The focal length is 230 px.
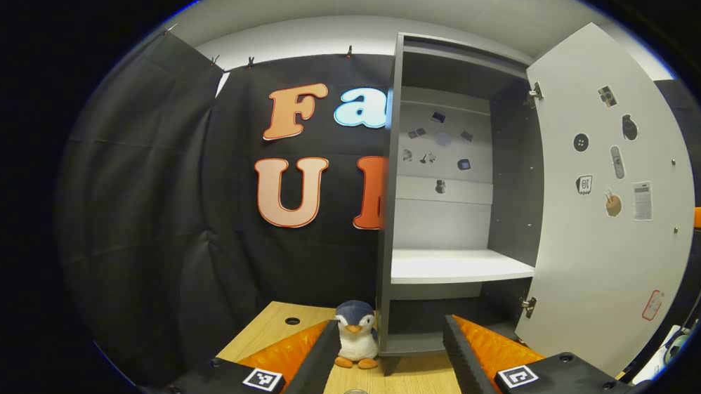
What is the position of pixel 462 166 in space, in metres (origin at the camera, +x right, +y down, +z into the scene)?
(0.361, -0.124, 0.667)

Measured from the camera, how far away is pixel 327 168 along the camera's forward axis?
0.884 metres

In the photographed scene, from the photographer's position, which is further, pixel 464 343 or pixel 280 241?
pixel 280 241

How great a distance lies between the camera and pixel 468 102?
2.251ft

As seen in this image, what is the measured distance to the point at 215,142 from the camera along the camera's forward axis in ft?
3.064

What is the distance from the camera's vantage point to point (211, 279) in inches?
32.09

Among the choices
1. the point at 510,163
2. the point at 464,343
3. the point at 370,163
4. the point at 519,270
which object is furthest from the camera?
the point at 370,163

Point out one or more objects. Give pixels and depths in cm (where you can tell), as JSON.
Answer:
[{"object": "cabinet shelf", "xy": [456, 267], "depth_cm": 42.7}, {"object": "toy penguin", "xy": [355, 324], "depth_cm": 44.0}, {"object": "cabinet door", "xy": [607, 197]}]

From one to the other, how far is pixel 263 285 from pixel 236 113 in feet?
3.067

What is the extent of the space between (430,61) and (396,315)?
0.806 m

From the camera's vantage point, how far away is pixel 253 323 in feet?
2.114

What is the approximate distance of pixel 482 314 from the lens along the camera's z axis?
47.3 cm

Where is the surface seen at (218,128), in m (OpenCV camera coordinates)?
(-0.672, -0.405, 0.944)

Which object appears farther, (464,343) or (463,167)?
(463,167)

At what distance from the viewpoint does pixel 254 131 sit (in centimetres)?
94.3

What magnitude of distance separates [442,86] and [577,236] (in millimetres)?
663

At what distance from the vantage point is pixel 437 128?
68.9cm

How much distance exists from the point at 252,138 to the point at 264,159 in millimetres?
145
